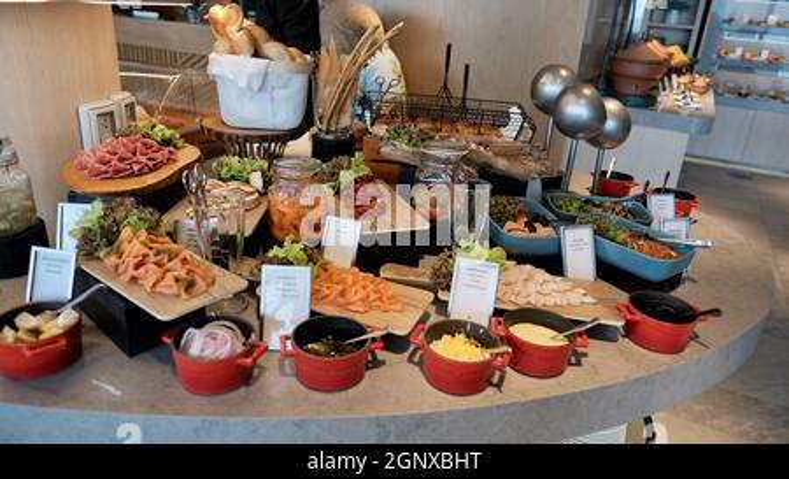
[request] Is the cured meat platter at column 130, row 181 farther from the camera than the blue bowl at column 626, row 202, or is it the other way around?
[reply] blue bowl
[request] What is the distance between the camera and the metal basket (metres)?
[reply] 2.42
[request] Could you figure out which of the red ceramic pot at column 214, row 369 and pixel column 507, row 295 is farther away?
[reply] pixel column 507, row 295
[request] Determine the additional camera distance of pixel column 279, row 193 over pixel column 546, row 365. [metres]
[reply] 0.32
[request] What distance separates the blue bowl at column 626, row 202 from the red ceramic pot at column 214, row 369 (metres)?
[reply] 1.21
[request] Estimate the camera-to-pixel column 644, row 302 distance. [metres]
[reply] 1.57
